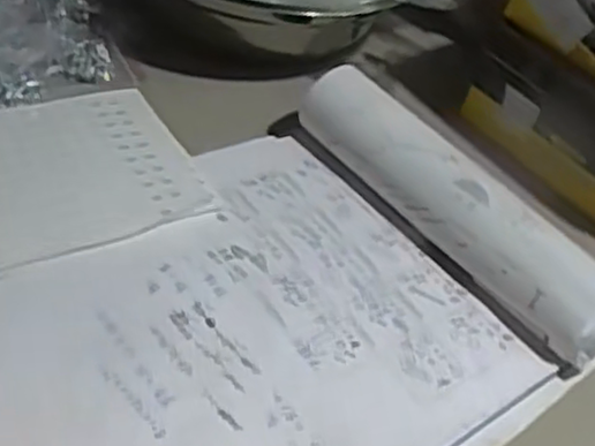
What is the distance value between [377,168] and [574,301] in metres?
0.13

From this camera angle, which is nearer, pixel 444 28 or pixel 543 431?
pixel 543 431

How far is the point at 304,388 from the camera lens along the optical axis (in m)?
0.38

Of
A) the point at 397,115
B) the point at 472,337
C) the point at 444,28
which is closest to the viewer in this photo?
the point at 472,337

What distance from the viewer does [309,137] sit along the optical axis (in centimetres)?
51.1

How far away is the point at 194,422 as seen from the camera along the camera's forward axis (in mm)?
359

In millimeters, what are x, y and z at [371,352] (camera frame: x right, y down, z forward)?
(37, 65, 404)

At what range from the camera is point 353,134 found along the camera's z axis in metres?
0.48

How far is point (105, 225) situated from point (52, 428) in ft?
0.40

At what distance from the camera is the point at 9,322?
1.251ft

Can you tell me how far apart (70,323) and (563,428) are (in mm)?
246

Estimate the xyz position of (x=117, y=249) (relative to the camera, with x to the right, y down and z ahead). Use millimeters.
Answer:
(-96, 14, 424)

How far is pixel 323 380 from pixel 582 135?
10.07 inches

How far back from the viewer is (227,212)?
458 millimetres

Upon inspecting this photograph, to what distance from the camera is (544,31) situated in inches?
20.59

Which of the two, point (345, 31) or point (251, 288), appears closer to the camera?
point (251, 288)

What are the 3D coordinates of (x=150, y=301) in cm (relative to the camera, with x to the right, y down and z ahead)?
(-7.5, 4.0, 40.7)

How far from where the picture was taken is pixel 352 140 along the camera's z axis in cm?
48.5

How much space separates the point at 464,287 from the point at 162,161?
0.622 feet

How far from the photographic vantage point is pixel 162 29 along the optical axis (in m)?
0.58

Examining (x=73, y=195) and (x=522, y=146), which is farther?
(x=522, y=146)

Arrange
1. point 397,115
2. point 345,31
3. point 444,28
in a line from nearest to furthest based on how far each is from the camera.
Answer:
point 397,115
point 345,31
point 444,28

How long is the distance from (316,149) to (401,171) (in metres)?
0.07
